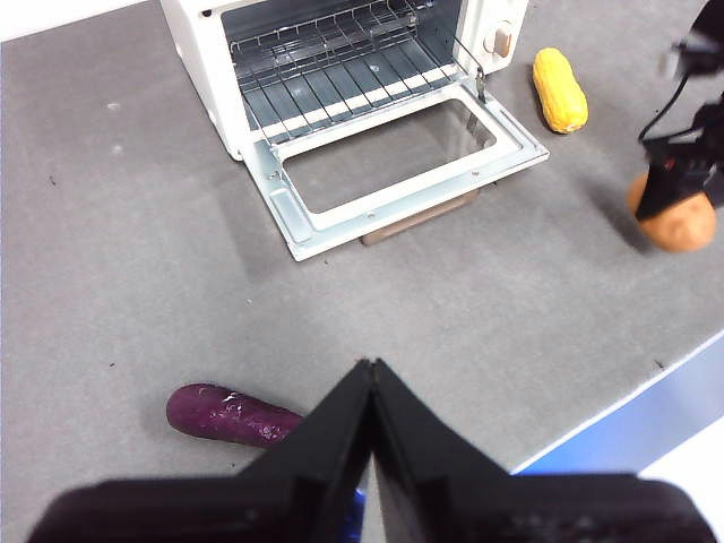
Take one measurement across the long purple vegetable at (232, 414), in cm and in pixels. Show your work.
Real span ≈ 3.8 cm
Edges: (227, 441), (238, 393)
Apparent span = √((238 − 227)² + (441 − 393)²) = 49 px
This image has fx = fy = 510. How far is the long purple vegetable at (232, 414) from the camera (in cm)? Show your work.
Distance = focal length × real span ÷ apparent span = 510 × 3.8 ÷ 49 = 39.6 cm
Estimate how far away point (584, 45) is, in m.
0.70
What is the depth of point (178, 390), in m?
0.43
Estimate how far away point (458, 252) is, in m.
0.54
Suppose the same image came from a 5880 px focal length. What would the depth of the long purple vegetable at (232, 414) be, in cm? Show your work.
Distance = focal length × real span ÷ apparent span = 5880 × 3.8 ÷ 49 = 456.0 cm
